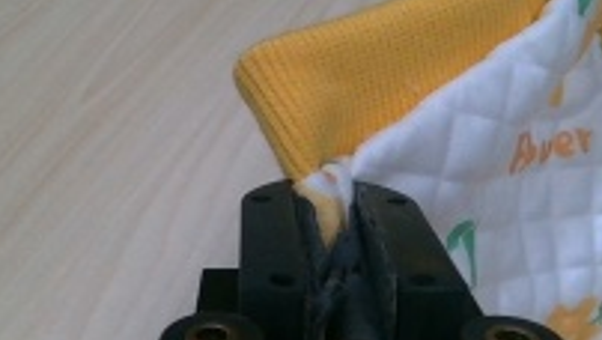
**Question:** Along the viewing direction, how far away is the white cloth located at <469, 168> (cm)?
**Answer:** 10.5 cm

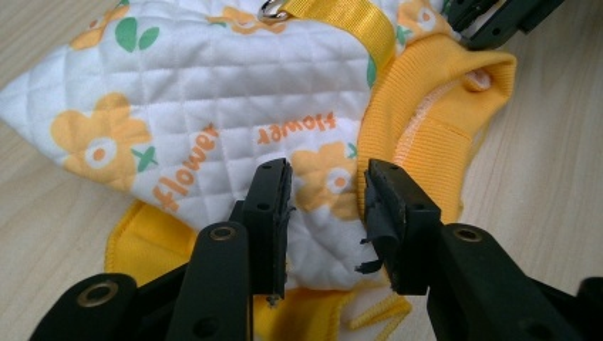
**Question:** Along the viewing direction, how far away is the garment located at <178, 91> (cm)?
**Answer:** 10.2 cm

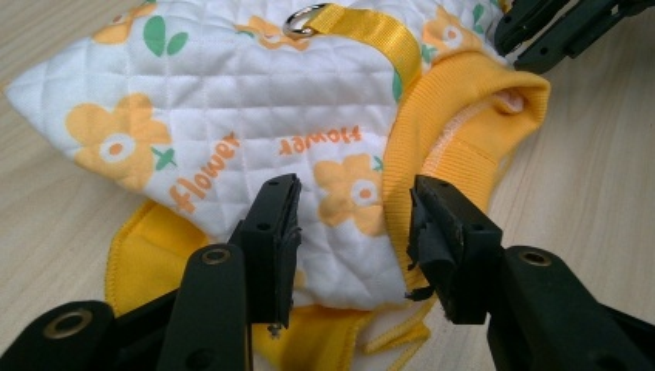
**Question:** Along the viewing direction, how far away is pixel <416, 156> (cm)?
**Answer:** 12.3 cm

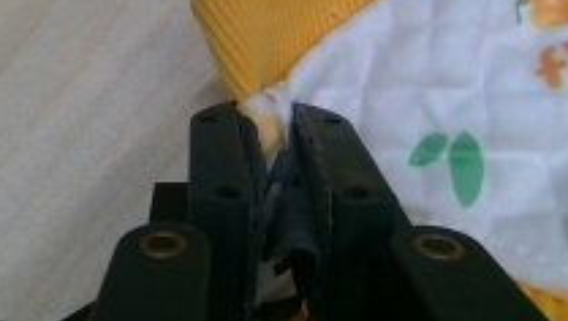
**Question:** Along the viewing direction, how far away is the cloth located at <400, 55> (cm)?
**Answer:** 10.4 cm

